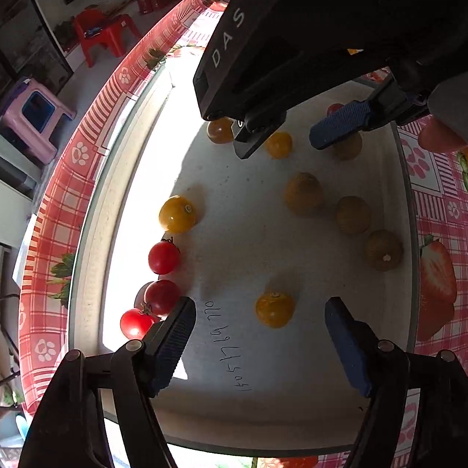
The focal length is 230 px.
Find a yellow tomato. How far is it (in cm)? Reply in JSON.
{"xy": [176, 214], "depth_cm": 12.9}
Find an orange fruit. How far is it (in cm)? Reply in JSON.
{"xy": [279, 144], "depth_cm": 15.0}
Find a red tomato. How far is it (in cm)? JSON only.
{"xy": [162, 259], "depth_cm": 12.6}
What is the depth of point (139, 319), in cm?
11.6
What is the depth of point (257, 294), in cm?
13.9
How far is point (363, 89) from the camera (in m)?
0.17
